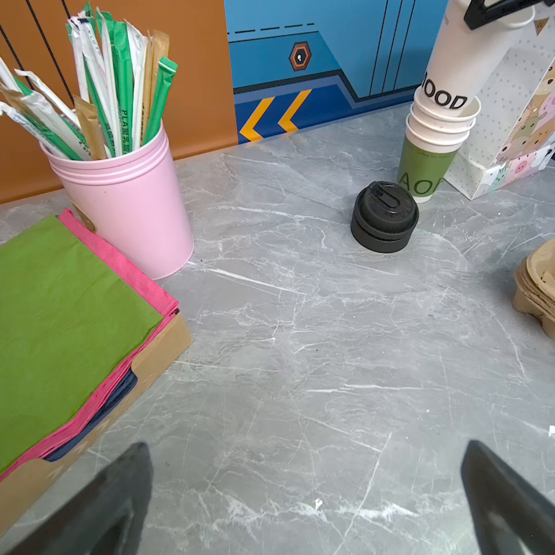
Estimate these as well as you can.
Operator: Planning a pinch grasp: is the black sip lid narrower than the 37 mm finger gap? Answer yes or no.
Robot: no
